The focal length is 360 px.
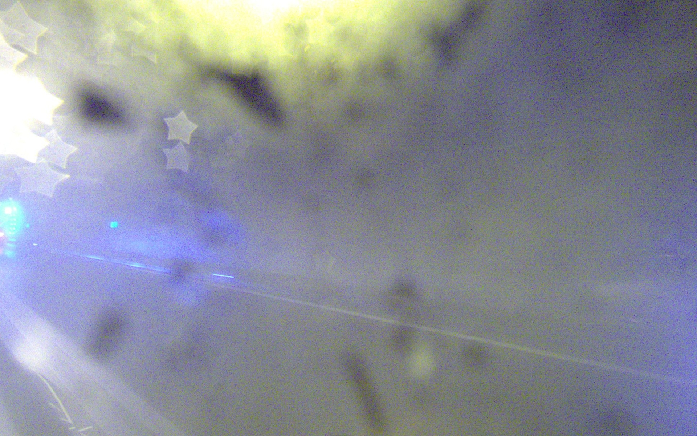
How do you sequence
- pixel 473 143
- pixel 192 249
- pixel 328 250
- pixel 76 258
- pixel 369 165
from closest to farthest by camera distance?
pixel 473 143
pixel 369 165
pixel 328 250
pixel 192 249
pixel 76 258

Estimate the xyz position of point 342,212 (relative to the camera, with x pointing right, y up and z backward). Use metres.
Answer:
(-0.01, 0.09, -8.36)

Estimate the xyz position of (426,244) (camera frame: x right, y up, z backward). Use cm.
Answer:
(160, -52, -690)

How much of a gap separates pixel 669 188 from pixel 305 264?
6883mm

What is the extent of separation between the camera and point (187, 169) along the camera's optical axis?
43.1 ft

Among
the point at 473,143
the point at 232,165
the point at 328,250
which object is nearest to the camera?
the point at 473,143

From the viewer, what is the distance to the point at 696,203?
14.8ft

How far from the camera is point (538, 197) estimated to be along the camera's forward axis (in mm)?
5657

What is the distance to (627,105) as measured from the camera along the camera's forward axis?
16.1 ft

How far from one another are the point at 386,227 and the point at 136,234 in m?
13.9

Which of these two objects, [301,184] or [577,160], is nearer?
[577,160]

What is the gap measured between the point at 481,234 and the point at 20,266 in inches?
630

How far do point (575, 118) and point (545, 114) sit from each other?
41cm

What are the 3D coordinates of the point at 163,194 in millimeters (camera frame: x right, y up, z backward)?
(-7303, 874, -14705)

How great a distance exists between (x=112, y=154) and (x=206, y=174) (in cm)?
757

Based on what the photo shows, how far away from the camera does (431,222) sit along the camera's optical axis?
6887 mm

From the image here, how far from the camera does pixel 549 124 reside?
5.54m

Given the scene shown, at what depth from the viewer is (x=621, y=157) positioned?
4973mm

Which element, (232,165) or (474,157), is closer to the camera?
(474,157)

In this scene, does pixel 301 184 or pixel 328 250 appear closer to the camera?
pixel 328 250

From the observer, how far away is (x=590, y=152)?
5232 mm

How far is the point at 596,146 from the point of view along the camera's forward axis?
514 centimetres

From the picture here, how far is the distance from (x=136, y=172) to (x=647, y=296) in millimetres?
17727
